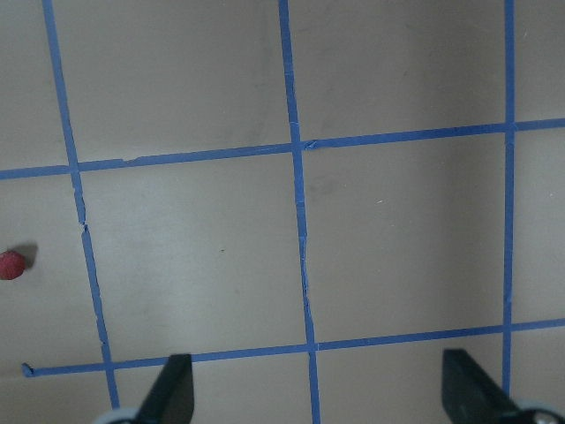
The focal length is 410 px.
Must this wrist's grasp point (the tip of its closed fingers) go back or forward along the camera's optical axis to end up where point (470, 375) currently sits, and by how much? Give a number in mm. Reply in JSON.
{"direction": "back", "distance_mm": 36}

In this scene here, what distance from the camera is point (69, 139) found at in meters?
0.444

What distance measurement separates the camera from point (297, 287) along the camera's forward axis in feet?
1.573

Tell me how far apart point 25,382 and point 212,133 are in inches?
14.68

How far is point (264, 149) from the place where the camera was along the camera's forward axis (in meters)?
0.452

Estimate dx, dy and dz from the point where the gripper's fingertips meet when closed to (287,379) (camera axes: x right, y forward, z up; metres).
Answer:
(-0.008, 0.339, -0.144)

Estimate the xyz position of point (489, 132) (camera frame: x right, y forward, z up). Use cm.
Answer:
(22.9, 45.5, 9.0)

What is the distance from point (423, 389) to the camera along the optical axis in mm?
506

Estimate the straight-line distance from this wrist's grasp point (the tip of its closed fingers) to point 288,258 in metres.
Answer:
0.313

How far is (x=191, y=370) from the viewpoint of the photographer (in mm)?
144

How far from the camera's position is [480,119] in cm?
45.3

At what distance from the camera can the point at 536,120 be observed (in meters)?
0.454

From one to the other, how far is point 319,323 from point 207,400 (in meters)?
0.168

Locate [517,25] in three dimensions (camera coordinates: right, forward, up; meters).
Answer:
(0.250, 0.436, 0.202)

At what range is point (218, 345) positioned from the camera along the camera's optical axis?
0.489m

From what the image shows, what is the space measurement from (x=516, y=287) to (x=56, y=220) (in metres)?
0.538

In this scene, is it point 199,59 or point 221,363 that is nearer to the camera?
point 199,59

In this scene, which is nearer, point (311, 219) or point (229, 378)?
point (311, 219)

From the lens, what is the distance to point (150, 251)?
467 mm

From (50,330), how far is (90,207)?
0.515 ft

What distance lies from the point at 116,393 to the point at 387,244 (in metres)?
0.371

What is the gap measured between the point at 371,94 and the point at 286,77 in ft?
0.308

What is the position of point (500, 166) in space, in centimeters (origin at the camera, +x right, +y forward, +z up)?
(24.5, 46.2, 5.3)

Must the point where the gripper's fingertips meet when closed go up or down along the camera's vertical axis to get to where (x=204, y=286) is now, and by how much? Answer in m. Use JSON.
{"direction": "down", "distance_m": 0.027}

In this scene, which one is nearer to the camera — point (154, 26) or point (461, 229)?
point (154, 26)
